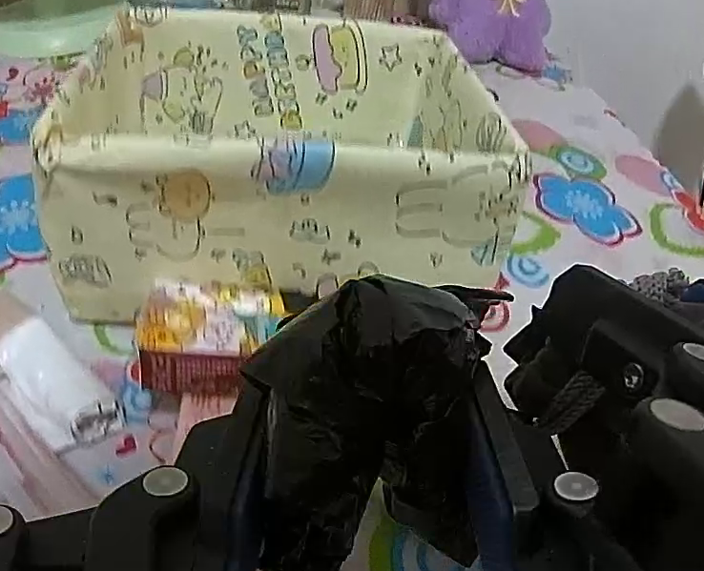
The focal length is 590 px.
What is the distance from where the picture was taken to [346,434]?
0.095 meters

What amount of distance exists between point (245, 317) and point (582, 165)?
1.087 ft

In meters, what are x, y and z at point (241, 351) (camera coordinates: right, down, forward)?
(-0.038, 0.023, 0.201)

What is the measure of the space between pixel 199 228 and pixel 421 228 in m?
0.088

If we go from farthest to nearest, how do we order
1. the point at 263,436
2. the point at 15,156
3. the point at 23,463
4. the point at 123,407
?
the point at 15,156
the point at 123,407
the point at 23,463
the point at 263,436

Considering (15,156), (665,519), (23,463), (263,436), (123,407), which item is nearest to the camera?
(665,519)

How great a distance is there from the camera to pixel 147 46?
1.006 feet

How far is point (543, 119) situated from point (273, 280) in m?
0.352

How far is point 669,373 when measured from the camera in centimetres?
7.5

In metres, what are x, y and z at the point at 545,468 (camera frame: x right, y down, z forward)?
(0.029, 0.028, 0.083)

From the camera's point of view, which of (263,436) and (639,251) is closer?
(263,436)

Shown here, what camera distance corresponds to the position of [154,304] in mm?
213

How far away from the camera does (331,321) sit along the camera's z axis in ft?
0.325

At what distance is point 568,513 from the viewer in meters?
0.070

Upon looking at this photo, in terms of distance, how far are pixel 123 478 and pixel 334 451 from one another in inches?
5.83

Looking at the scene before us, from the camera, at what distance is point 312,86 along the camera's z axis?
336 millimetres

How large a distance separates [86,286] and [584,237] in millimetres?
294

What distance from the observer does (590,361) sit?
104 millimetres

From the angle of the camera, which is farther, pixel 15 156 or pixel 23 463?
pixel 15 156

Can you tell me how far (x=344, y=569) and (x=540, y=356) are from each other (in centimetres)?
11.6

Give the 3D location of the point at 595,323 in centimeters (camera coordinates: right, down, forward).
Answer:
(4.7, 0.8, 10.7)

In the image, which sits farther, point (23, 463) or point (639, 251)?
point (639, 251)

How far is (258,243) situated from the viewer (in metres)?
0.231
